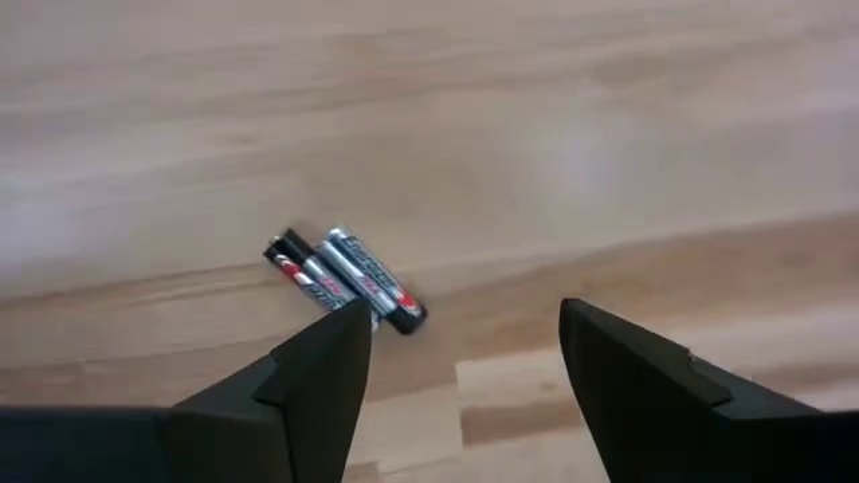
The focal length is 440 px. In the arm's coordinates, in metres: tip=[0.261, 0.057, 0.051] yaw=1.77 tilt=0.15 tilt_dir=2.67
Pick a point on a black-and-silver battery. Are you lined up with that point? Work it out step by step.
Black-and-silver battery: pixel (410, 315)
Going straight down, the gripper lands at: (442, 254)
Gap right in the image ≈ -0.014 m
Gap up in the image ≈ -0.021 m
Image right, in the arm's axes = (cos(yaw), sin(yaw)) = (cos(1.77), sin(1.77)) = (-0.198, 0.980)
Image up, in the arm's axes = (-sin(yaw), cos(yaw)) = (-0.980, -0.198)
Move = gap right × image right + gap up × image up = -0.014 × (-0.198, 0.980) + (-0.021) × (-0.980, -0.198) = (0.023, -0.010) m
New position = tip + move = (0.261, 0.057) + (0.023, -0.010) = (0.284, 0.047) m
Length of the move = √(0.023² + (-0.010)²) = 0.025 m
Lined up (within 0.02 m)? 0.025 ≥ 0.02, so no
